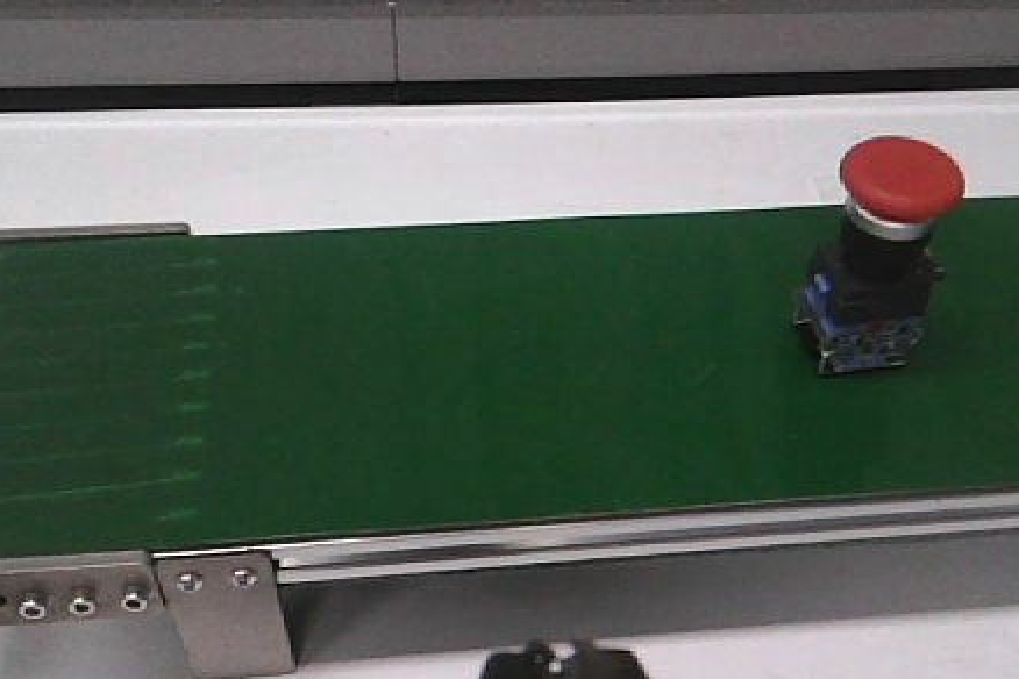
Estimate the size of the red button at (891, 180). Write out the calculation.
Physical size ≈ 3.7 cm
Endpoints: (843, 180), (964, 180)
Size in the image = 964 - 843 = 121 px
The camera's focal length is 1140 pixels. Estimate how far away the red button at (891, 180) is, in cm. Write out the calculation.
Distance from the camera = focal length * physical size / size in the image = 1140 * 3.7 / 121 = 34.9 cm
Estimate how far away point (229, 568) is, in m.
0.35
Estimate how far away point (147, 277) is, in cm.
42.2
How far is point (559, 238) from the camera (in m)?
0.45
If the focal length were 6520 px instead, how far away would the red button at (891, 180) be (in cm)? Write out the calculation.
Distance from the camera = focal length * physical size / size in the image = 6520 * 3.7 / 121 = 199.4 cm
